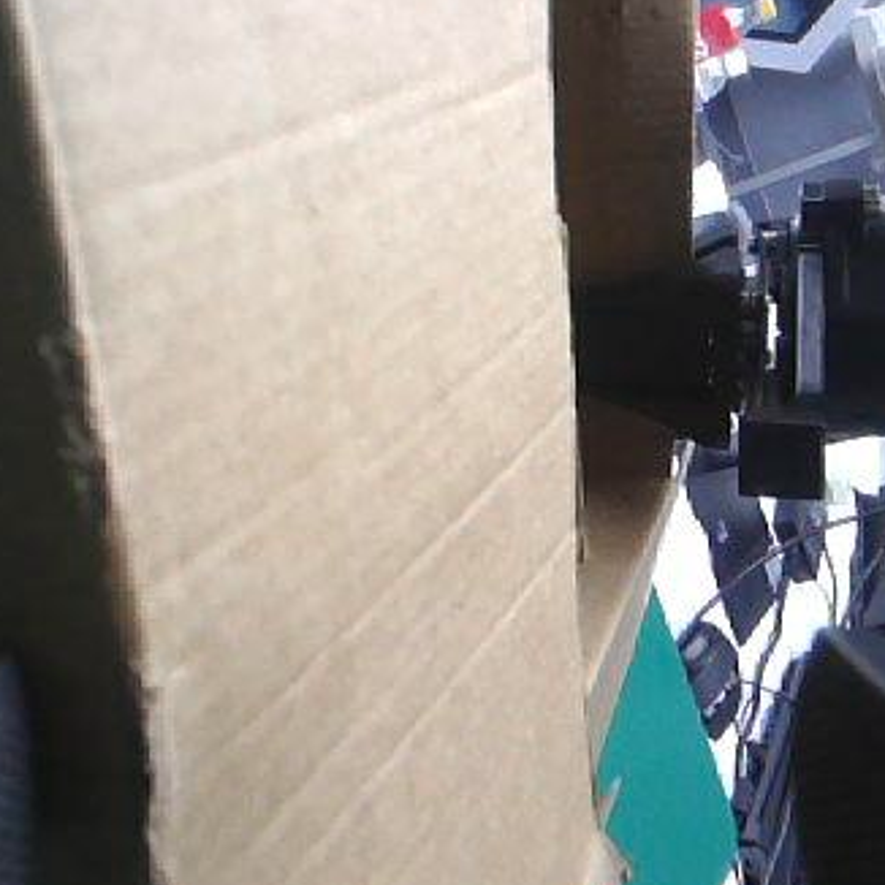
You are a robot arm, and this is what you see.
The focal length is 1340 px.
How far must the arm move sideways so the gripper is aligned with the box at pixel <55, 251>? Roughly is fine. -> 3 centimetres left.
